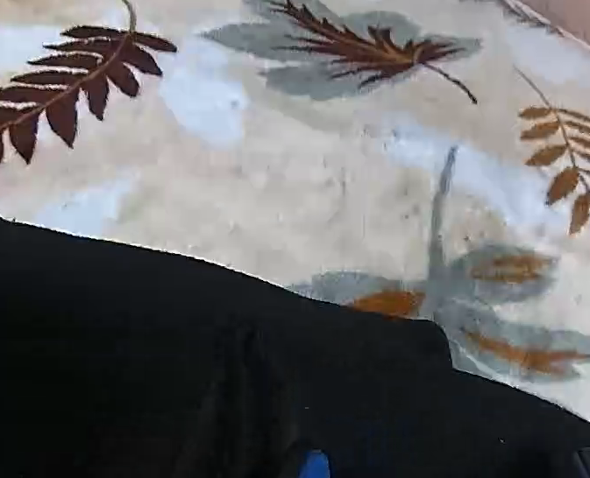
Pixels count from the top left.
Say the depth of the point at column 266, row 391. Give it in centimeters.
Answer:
Estimated at 13.2 cm.
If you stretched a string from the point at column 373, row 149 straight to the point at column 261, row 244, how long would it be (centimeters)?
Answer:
Straight line: 7.0 cm.
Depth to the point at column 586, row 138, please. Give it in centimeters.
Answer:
It's about 31.1 cm away.
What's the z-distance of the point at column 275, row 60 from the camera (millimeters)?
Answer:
Close to 256 mm.
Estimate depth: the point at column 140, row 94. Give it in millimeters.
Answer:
Around 217 mm.
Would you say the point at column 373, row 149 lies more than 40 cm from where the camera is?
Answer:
nope
